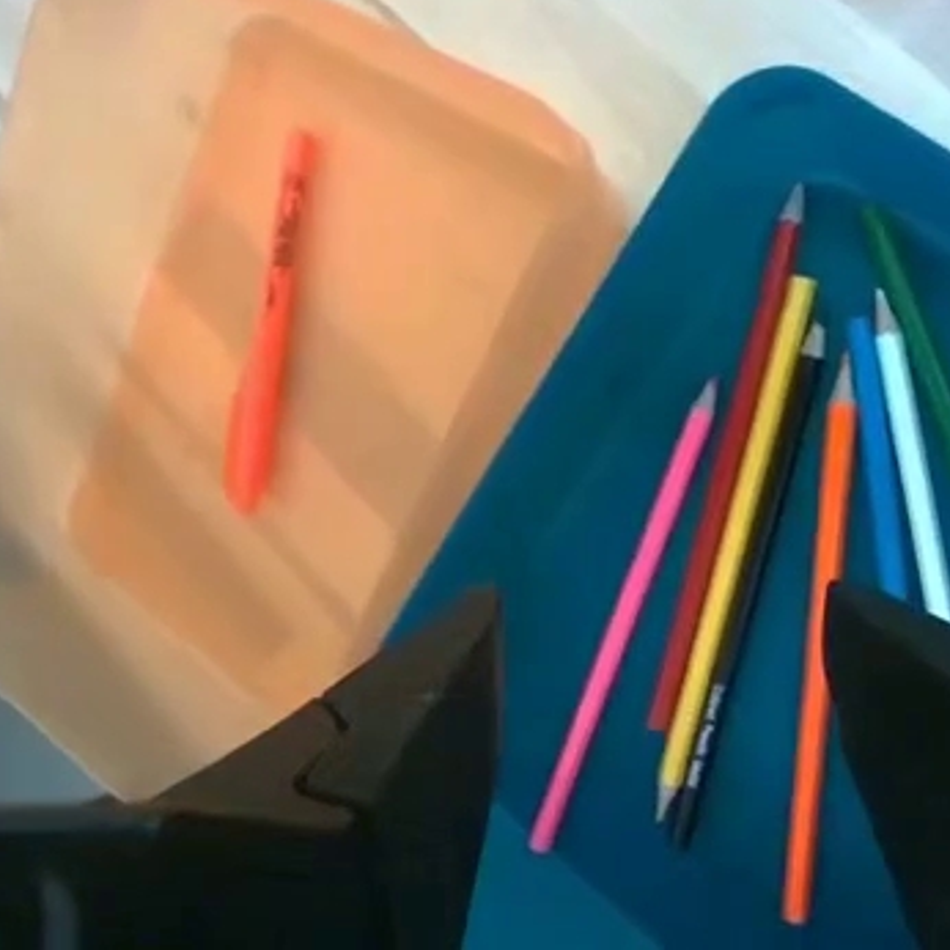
(1) Tell me the sideways distance I'd have to cover to line up with the orange pen.
Solution: 12.2 centimeters left
(2) Project the fingertip-to-orange pen vector onto the approach axis: how long is it?
Solution: 22.2 centimeters
